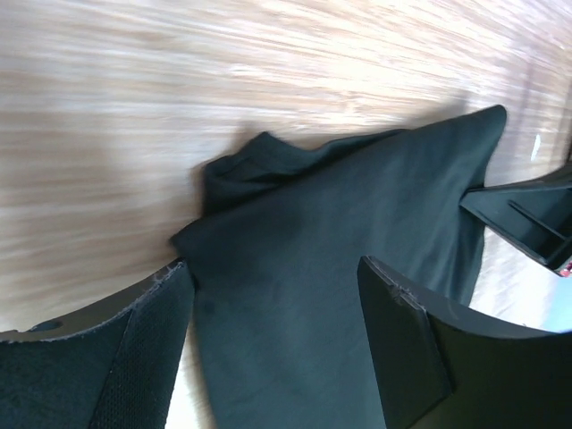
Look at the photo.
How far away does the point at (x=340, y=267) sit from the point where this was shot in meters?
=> 0.201
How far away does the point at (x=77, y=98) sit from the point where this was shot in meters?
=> 0.110
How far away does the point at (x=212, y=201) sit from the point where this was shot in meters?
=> 0.149
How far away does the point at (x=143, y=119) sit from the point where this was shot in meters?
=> 0.124
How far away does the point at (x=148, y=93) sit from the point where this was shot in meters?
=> 0.123
